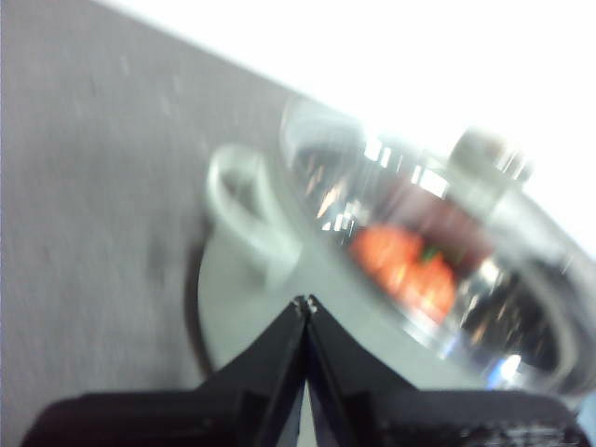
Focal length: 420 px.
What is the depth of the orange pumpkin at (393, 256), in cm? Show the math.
Real size ~ 8.3 cm
Edges: (362, 229), (451, 307)
Size in pixels = sqrt((451 - 362)**2 + (307 - 229)**2) = 118 px
Depth = focal length * real size / size in pixels = 420 * 8.3 / 118 = 29.5 cm
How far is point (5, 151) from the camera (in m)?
0.31
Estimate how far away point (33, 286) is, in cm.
24.6
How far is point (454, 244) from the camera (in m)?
0.32
